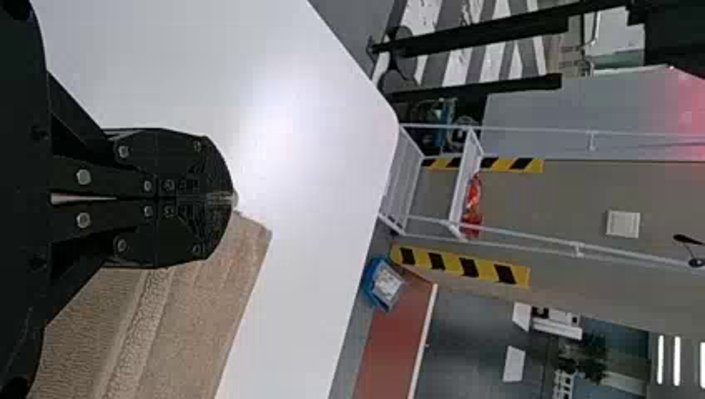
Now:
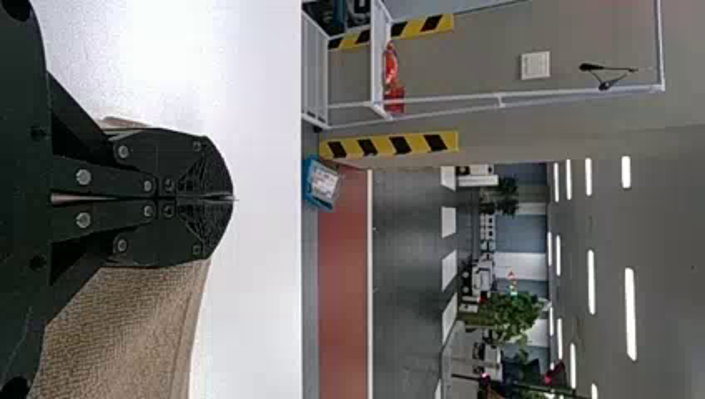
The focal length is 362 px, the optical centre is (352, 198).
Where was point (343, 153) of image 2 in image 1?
[412, 261]
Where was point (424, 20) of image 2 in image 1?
[514, 160]
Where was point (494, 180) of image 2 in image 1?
[578, 333]
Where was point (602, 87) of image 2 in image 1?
[693, 263]
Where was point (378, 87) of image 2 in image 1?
[457, 209]
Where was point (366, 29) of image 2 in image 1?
[458, 156]
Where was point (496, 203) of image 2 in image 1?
[578, 362]
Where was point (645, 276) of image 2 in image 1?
out of view
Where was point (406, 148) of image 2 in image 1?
[474, 272]
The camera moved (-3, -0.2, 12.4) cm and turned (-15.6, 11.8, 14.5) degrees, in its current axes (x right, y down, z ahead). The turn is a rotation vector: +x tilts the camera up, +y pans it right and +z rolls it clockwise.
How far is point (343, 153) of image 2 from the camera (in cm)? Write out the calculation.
Same point in image 1: (412, 261)
Lens distortion: small
Without the rotation = (412, 261) rotated by (15.6, -11.8, -14.5) degrees = (338, 155)
Shift in x = 338 - 343 = -5 px, too small to triangulate
Depth by eye ≈ 209.5 cm
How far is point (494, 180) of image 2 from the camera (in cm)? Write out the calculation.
Same point in image 1: (578, 333)
Lens distortion: small
Without the rotation = (578, 333) rotated by (15.6, -11.8, -14.5) degrees = (490, 179)
Shift in x = 490 - 494 = -4 px, too small to triangulate
Depth by eye ≈ 842.3 cm
